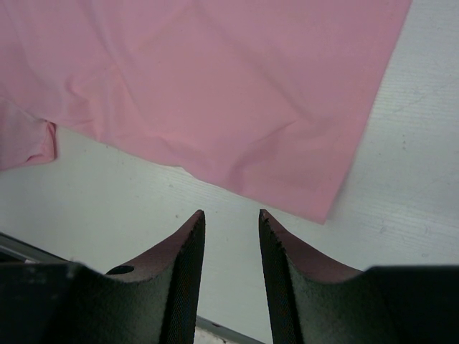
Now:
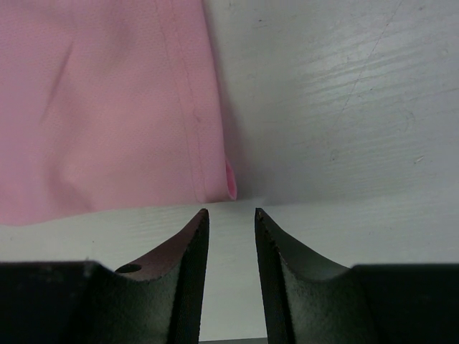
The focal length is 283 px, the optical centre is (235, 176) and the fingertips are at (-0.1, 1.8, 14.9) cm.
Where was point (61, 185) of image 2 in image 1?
[238, 172]
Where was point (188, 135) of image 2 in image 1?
[320, 183]
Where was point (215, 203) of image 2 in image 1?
[313, 222]
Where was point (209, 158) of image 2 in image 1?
[324, 199]
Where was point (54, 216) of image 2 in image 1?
[222, 185]
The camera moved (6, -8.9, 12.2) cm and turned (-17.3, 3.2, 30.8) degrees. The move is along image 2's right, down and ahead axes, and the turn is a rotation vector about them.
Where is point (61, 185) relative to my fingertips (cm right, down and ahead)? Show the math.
In image 1: (238, 172)
Lens distortion: small
Without the rotation = (238, 172) rotated by (17.3, -3.2, -30.8) degrees = (197, 91)
Parallax in x = 197 - 61 = 136 px
Pixels from centre = 197 - 235 = -38 px
Depth = (focal length · move right - pixels from centre · move ahead) / parallax = (283 · 6 - (-38) · 12.2) / 136 = (1698 - (-463.6)) / 136 = 2161.6 / 136 = 15.9 cm
Right of the camera = (x - centre x) · depth / focal length = (61 - 235) · 15.9 / 283 = -9.8 cm
Down from the camera = (y - centre y) · depth / focal length = (185 - 176) · 15.9 / 283 = 0.5 cm
Offset = (right, down, depth) - fingertips = (-9.8, 0.5, 15.9) - (-0.1, 1.8, 14.9) = (-9.7, -1.3, 1.0) cm
If I closed now, would that point be between the fingertips? no
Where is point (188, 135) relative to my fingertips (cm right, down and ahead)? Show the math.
In image 1: (320, 183)
Lens distortion: small
Without the rotation = (320, 183) rotated by (17.3, -3.2, -30.8) degrees = (276, 57)
Parallax in x = 276 - 188 = 88 px
Pixels from centre = 276 - 235 = 41 px
Depth = (focal length · move right - pixels from centre · move ahead) / parallax = (283 · 6 - 41 · 12.2) / 88 = (1698 - 500.2) / 88 = 1197.8 / 88 = 13.6 cm
Right of the camera = (x - centre x) · depth / focal length = (188 - 235) · 13.6 / 283 = -2.3 cm
Down from the camera = (y - centre y) · depth / focal length = (135 - 176) · 13.6 / 283 = -2.0 cm
Offset = (right, down, depth) - fingertips = (-2.3, -2.0, 13.6) - (-0.1, 1.8, 14.9) = (-2.2, -3.8, -1.3) cm
If I closed now, would that point be between the fingertips? no
